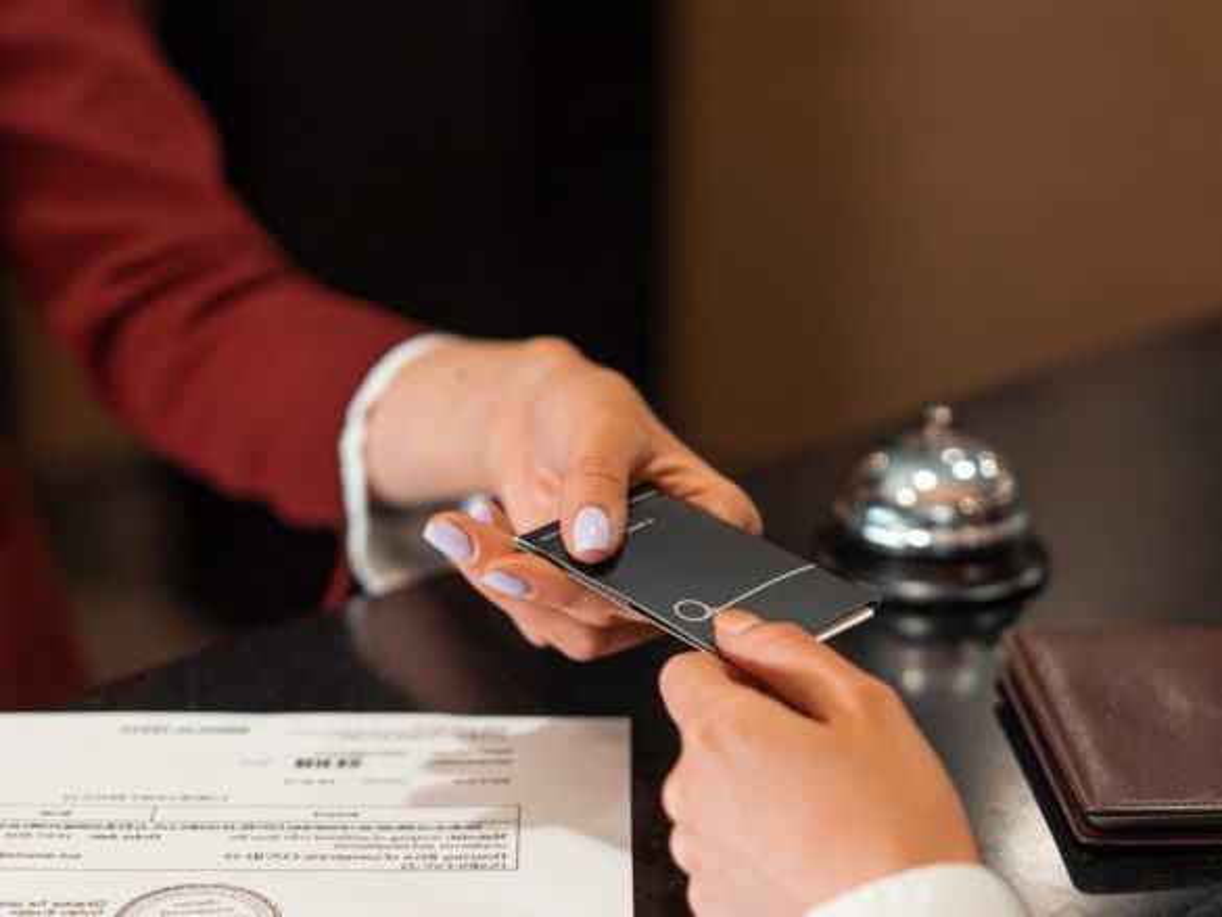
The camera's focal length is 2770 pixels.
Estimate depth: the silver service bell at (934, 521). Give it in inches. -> 37.5 in
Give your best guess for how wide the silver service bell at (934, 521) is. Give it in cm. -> 7.3 cm
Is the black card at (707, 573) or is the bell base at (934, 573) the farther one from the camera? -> the bell base
